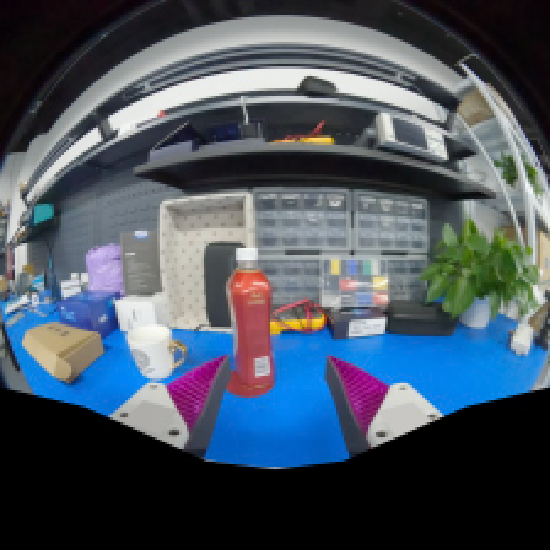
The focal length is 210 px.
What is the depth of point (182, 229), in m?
0.57
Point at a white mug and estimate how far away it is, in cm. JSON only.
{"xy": [155, 352], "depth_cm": 29.4}
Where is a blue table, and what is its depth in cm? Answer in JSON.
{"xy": [418, 369], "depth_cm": 31.1}
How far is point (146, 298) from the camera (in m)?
0.52
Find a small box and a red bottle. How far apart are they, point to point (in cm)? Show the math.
Small box: pixel (362, 322), depth ≈ 47.9 cm
Red bottle: pixel (251, 335), depth ≈ 29.8 cm
Offset across the image ≈ 24.4 cm
Depth offset = 47.9 − 29.8 = 18.1 cm
Distance = √(offset across the image² + depth offset²) = √(24.4² + 18.1²) = 30.4 cm
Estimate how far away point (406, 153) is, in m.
0.40
